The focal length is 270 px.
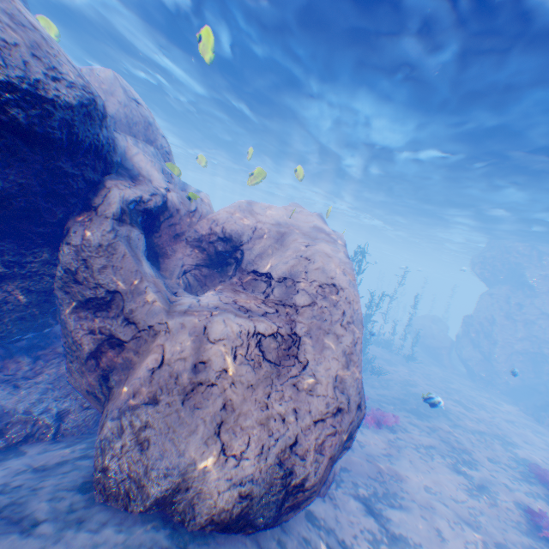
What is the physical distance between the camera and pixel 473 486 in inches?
364

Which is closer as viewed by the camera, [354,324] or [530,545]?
[354,324]

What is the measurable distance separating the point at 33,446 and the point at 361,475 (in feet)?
26.3

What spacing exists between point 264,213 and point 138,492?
19.6 feet

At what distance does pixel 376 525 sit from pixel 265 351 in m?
5.50

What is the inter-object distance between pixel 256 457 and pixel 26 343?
619cm

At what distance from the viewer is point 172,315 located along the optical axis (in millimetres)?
4852

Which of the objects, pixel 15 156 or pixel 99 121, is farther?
pixel 99 121

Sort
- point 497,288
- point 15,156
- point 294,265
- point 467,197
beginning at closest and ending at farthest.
1. point 15,156
2. point 294,265
3. point 467,197
4. point 497,288

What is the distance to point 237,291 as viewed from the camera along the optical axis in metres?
5.77

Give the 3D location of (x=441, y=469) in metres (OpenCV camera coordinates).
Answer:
(5.84, 6.83, 9.61)

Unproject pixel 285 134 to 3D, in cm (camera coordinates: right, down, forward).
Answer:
(71, -927, 1814)

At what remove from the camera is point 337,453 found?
478 cm

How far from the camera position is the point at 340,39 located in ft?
30.0

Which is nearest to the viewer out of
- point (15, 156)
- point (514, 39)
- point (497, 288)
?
point (15, 156)

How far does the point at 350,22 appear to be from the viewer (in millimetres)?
8406

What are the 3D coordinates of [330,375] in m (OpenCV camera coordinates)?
(0.99, 1.77, 4.82)

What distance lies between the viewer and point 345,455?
853cm

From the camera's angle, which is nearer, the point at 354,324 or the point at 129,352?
the point at 129,352

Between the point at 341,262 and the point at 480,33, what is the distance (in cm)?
760

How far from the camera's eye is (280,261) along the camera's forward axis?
6133 mm

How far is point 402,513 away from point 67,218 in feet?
34.0

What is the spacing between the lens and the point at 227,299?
5.42m
